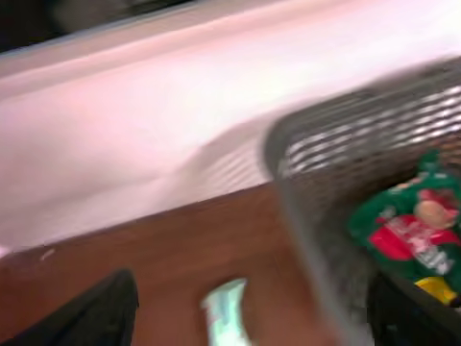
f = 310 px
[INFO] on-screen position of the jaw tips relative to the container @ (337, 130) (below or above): Below.
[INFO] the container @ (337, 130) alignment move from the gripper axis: 0.110m right, 0.068m down.
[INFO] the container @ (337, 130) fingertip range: 0.381m.
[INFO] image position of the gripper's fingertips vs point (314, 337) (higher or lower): Higher.
